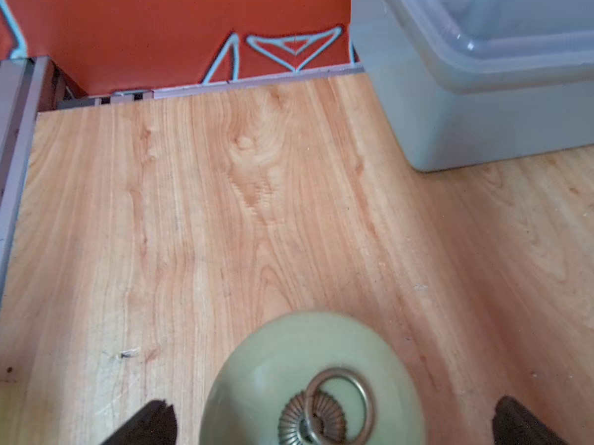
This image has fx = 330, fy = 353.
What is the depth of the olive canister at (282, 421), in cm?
11.1
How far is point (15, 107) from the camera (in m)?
0.293
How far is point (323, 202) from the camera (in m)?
0.265
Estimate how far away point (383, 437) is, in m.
0.107
